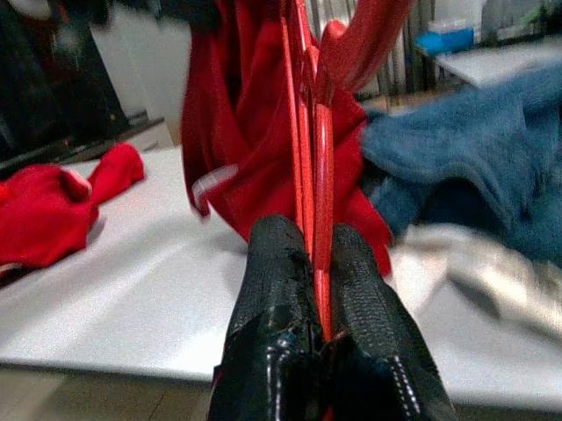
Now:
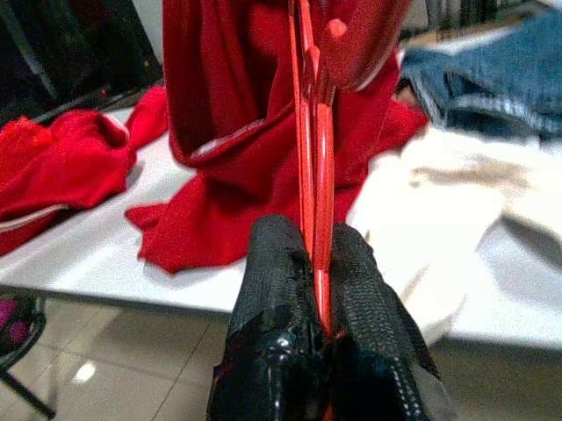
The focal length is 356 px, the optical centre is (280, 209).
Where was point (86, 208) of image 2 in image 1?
[42, 266]
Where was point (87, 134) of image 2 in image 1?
[48, 190]
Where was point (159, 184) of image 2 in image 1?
[121, 242]
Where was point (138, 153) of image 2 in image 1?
[100, 208]
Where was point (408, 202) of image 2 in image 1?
hidden
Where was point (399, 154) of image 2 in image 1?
hidden
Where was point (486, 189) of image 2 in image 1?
[431, 252]
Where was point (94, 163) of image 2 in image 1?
[54, 220]
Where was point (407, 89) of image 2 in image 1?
hidden
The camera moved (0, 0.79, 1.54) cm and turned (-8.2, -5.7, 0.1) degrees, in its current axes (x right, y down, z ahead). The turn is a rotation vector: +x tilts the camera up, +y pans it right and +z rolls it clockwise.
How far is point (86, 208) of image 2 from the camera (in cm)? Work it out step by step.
In image 1: (42, 266)
Lens distortion: small
With the camera's turn undone = (42, 266) rotated by (8.2, 5.7, -0.1) degrees = (93, 213)
Disparity in x = 93 - 86 = 7 px, too small to triangulate
Depth ~ 48.1 cm
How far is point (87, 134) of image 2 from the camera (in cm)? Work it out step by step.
In image 1: (48, 190)
Lens distortion: small
With the camera's turn undone = (48, 190) rotated by (8.2, 5.7, -0.1) degrees = (92, 141)
Disparity in y = 141 - 134 = 7 px, too small to triangulate
Depth ~ 54.9 cm
